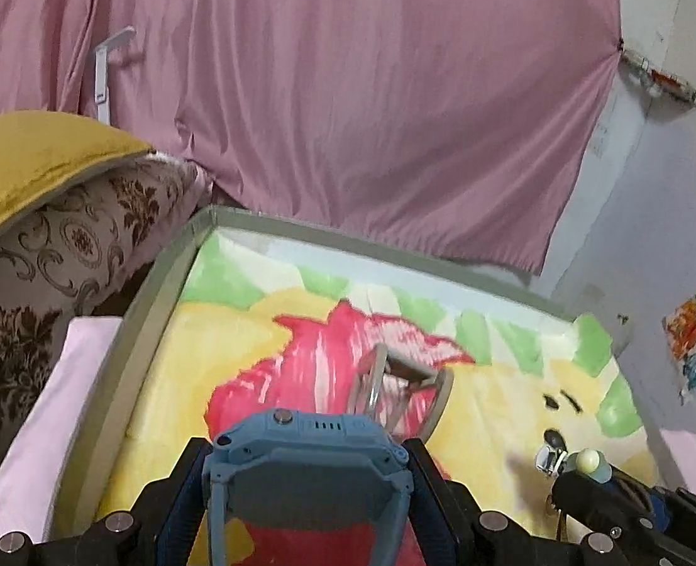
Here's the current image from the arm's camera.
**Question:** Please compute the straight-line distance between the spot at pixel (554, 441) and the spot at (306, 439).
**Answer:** roughly 19.8 centimetres

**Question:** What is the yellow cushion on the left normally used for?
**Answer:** It is normally used for leaning or resting on comfortably.

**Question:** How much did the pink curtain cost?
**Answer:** The photo can't show what the curtain cost.

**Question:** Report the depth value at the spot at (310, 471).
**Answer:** roughly 8.2 centimetres

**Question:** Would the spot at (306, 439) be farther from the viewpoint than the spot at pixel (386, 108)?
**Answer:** no

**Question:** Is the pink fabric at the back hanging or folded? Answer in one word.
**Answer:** Hanging

